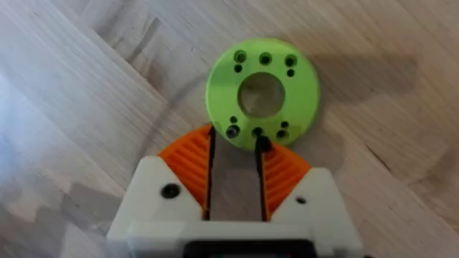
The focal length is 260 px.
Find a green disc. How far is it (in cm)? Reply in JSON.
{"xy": [262, 56], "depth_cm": 20.4}
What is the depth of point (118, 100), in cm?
23.2
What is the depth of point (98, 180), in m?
0.245
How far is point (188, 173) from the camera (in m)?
0.163
